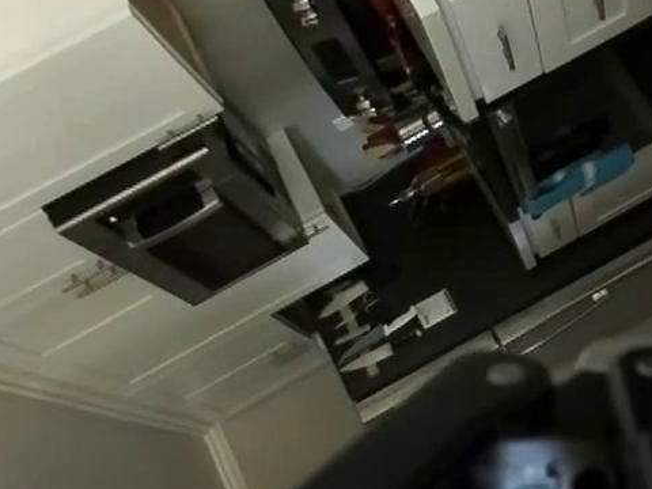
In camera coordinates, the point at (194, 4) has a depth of 7.2 ft.
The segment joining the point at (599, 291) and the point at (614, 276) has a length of 0.2 ft.
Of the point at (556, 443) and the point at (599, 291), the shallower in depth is the point at (556, 443).
